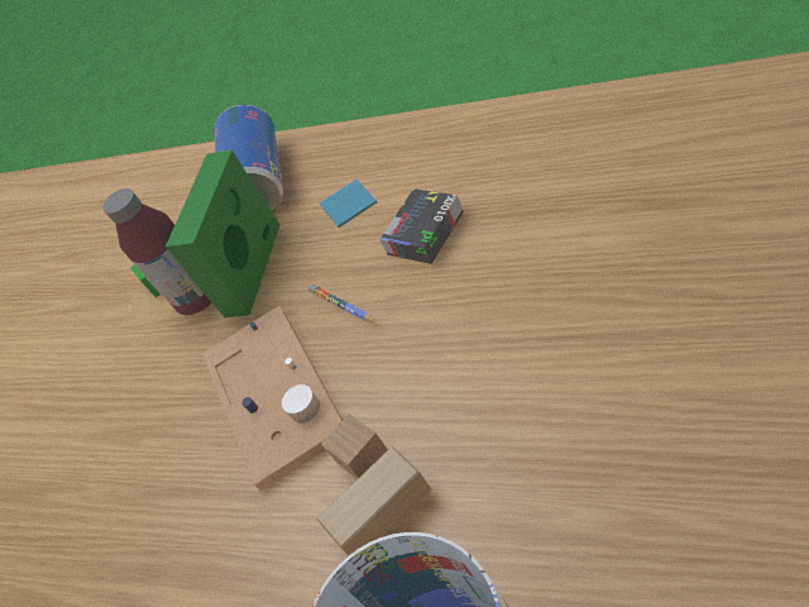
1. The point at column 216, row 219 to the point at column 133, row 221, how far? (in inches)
2.8
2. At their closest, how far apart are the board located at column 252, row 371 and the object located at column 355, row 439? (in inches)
0.4
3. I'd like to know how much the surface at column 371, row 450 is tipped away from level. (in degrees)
89
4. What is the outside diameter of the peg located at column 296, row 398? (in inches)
1.0
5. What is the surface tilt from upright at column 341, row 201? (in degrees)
90
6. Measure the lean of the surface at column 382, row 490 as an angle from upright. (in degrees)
90
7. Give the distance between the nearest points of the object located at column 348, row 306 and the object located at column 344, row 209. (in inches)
2.9
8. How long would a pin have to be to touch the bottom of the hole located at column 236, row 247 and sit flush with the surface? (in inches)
0.8
